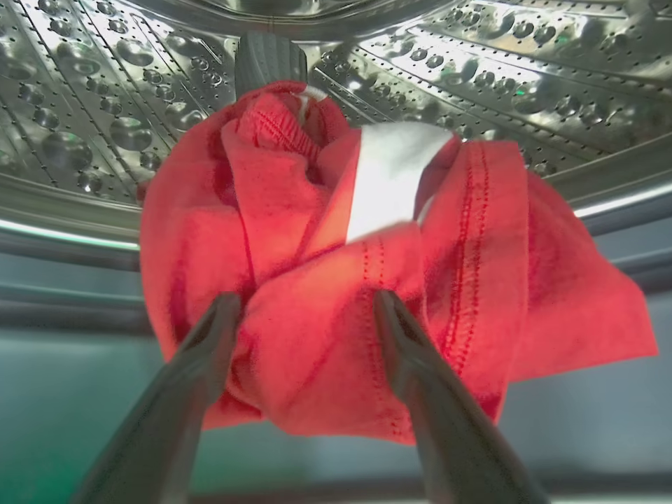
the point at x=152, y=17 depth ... 27.9 centimeters
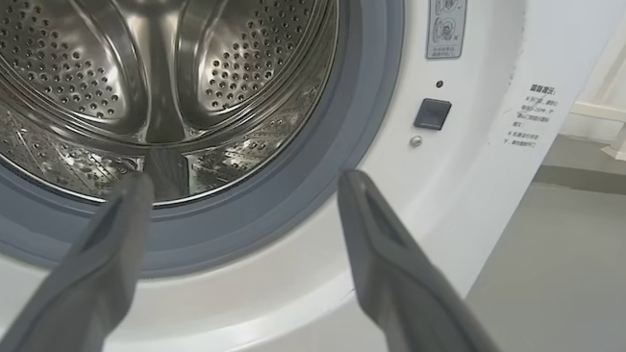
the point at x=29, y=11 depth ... 54.8 centimeters
